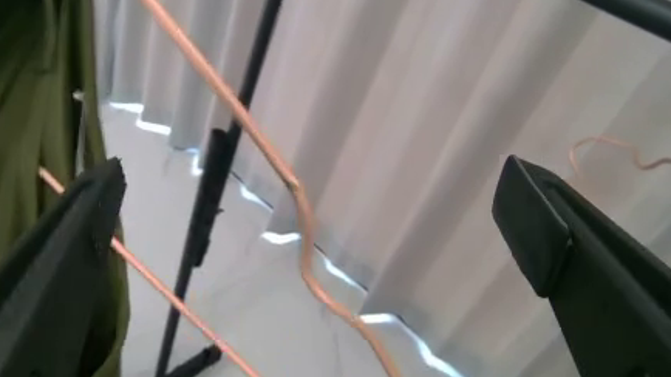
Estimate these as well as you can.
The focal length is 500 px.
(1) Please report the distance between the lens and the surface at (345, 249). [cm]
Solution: 164
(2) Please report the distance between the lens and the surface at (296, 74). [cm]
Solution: 152
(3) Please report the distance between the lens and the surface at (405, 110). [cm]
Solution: 136
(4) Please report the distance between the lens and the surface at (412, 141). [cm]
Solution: 138
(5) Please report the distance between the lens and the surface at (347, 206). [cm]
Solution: 159
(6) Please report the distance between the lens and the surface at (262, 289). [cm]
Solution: 150
